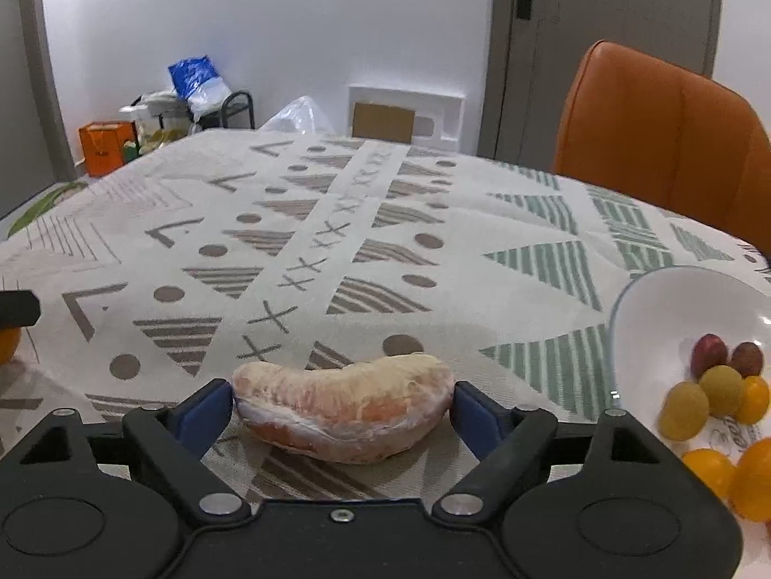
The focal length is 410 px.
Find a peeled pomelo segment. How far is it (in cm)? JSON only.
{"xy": [345, 408], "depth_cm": 11.9}
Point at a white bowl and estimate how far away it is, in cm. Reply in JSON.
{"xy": [661, 304], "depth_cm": 16.6}
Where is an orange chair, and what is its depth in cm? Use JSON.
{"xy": [661, 133], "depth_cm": 46.1}
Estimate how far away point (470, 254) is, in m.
0.244
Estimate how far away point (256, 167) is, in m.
0.359
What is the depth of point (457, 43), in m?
1.278
